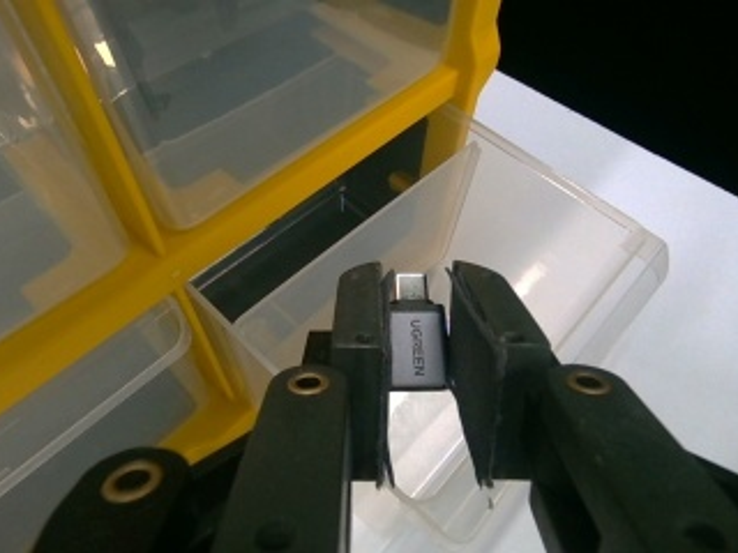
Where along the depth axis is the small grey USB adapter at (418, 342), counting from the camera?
91 mm
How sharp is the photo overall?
Slightly soft and grainy, but mostly clear
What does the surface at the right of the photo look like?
It is a plain white surface, with a black area beyond its edge.
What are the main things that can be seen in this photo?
A black gripper holding a small grey UGREEN USB adapter, and a yellow cabinet with clear plastic drawers, one of them pulled out.
